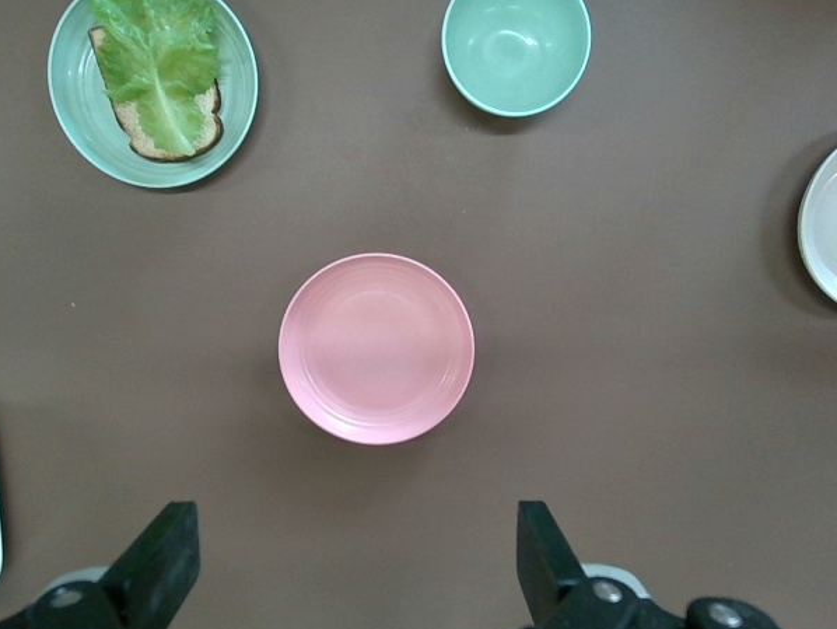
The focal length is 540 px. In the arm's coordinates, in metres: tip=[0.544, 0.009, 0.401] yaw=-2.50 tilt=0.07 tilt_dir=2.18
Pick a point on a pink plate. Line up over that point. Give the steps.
Pink plate: pixel (375, 350)
Where the gripper would land: (384, 306)
Offset right in the picture ≈ -0.010 m
Offset up in the picture ≈ -0.047 m
Picture right, in the arm's axes = (cos(yaw), sin(yaw)) = (cos(-2.50), sin(-2.50)) = (-0.801, -0.598)
Picture up, in the arm's axes = (-sin(yaw), cos(yaw)) = (0.598, -0.801)
Move = offset right × picture right + offset up × picture up = -0.010 × (-0.801, -0.598) + (-0.047) × (0.598, -0.801) = (-0.020, 0.044) m
New position = tip + move = (0.544, 0.009) + (-0.020, 0.044) = (0.524, 0.053) m
Distance to move = √((-0.020)² + 0.044²) = 0.048 m
Lined up to begin with (within 0.02 m)? 0.048 ≥ 0.02, so no
